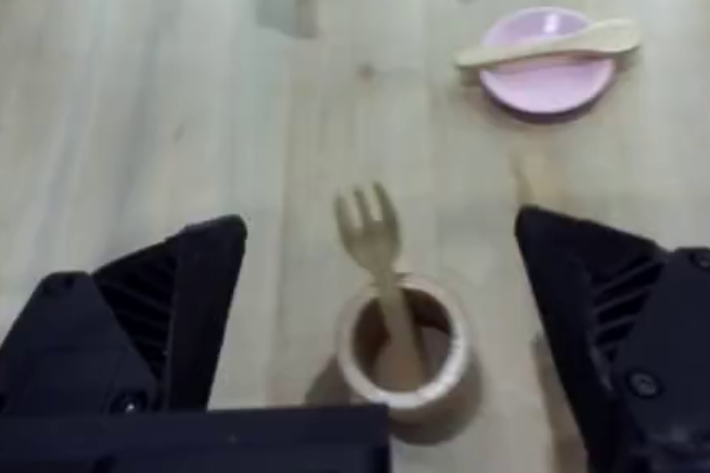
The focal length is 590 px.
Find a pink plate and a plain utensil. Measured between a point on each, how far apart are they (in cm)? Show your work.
Pink plate: pixel (543, 86), depth ≈ 35.7 cm
Plain utensil: pixel (608, 38), depth ≈ 35.0 cm
Offset across the image ≈ 4.6 cm
Depth offset = 35.7 − 35.0 = 0.7 cm
Straight-line distance = √(offset across the image² + depth offset²) = √(4.6² + 0.7²) = 4.7 cm
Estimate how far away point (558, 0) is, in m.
0.39
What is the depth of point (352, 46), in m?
0.41
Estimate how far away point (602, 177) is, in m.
0.33
